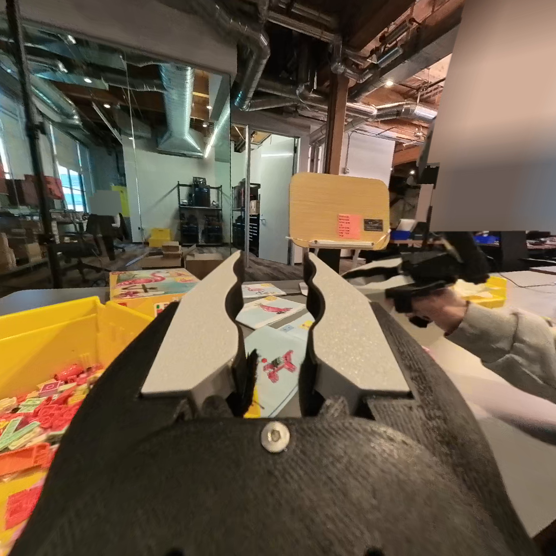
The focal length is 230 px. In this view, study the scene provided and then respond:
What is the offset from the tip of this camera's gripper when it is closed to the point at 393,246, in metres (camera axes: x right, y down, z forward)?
(1.321, -0.351, 2.519)

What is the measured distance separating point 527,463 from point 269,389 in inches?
11.04

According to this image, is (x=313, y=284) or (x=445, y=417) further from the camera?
(x=313, y=284)

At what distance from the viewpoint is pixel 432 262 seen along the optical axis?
1.091 ft

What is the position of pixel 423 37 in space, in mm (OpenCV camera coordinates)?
(1424, -2351, 2278)

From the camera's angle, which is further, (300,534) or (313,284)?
(313,284)

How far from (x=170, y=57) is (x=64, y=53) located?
1.488 m

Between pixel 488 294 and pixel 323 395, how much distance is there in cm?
77.1

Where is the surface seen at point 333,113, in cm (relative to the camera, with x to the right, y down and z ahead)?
(71.7, -212.1, 300.1)

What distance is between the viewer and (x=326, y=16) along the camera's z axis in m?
2.494

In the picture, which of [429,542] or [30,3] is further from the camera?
[30,3]

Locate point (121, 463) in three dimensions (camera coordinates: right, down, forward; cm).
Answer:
(-3.1, 3.7, 4.7)

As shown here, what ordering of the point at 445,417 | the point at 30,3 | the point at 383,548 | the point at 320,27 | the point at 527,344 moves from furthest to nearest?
the point at 320,27, the point at 30,3, the point at 527,344, the point at 445,417, the point at 383,548

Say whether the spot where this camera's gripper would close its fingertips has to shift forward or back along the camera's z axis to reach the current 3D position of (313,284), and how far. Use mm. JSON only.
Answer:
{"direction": "back", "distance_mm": 46}

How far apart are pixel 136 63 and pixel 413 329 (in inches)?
163.21

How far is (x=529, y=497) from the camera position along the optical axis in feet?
0.679

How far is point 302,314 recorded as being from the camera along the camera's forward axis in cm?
57.4

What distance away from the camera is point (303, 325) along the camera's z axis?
51.8 cm

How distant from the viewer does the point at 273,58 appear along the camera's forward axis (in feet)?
10.734

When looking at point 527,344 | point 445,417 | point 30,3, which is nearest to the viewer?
point 445,417

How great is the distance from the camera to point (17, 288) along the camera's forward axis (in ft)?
8.569

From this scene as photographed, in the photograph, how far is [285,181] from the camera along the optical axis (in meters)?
4.620

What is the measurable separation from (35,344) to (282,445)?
38.0 centimetres

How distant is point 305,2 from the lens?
7.856ft

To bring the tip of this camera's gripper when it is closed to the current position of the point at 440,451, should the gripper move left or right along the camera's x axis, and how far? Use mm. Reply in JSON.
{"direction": "right", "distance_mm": 35}

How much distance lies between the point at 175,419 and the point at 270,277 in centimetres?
370.3

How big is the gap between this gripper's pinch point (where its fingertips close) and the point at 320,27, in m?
3.567
